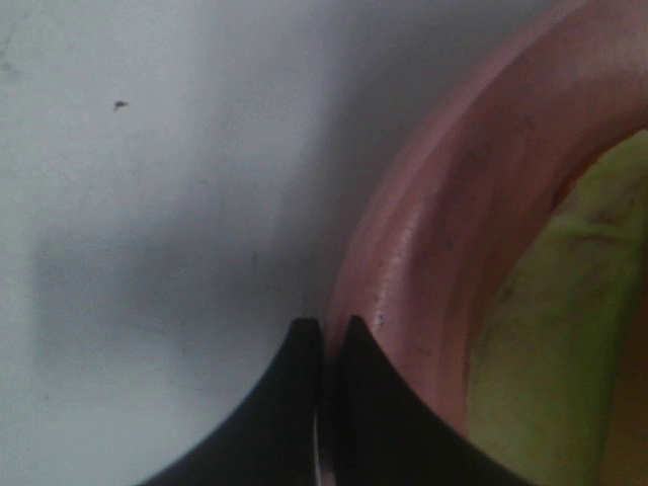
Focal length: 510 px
**What's the camera depth reading for the spot at (472, 368)? Roughly is fine.**
Approx. 132 millimetres

**What's the camera depth reading for the spot at (144, 470)? Roughly is fine.**
Approx. 141 millimetres

**How far does the camera sit from the spot at (567, 179)? Roughly is fine.**
Approx. 126 millimetres

